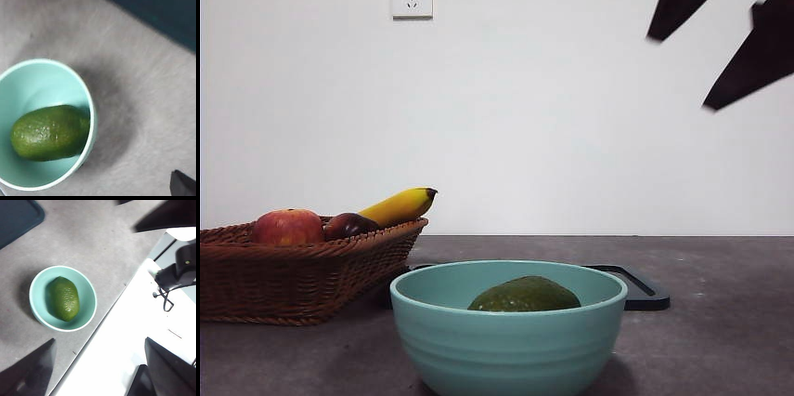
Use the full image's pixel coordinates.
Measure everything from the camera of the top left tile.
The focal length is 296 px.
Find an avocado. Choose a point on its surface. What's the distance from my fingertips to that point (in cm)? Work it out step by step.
Where the fingertips would meet: pixel (86, 180), depth ≈ 12.3 cm
Avocado: pixel (49, 133), depth ≈ 26.3 cm
Forward = object depth - fingertip depth = 26.3 - 12.3 = 14.0 cm
Right of the fingertips ≈ -3.2 cm
Down from the fingertips ≈ -0.9 cm
Straight-line distance = sqrt(forward^2 + right^2 + down^2) = sqrt(14.0^2 + (-3.2)^2 + (-0.9)^2) = 14.4 cm
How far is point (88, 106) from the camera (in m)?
0.297
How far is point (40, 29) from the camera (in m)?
0.351
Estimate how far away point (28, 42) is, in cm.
35.4
